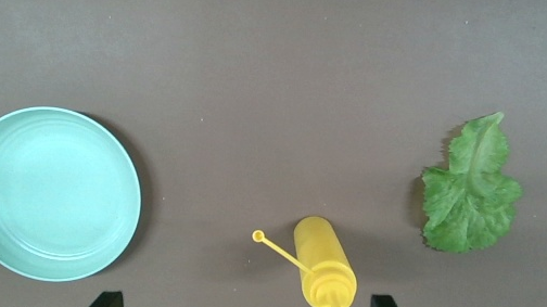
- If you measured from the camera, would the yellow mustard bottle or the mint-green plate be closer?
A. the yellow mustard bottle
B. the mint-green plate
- A
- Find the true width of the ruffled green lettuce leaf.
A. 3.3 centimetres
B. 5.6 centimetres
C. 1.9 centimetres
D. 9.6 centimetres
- D
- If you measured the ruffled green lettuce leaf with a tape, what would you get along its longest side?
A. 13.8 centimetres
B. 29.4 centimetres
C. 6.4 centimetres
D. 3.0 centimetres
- A
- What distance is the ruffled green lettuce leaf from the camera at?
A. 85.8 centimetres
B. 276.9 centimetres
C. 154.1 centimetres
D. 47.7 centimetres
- D
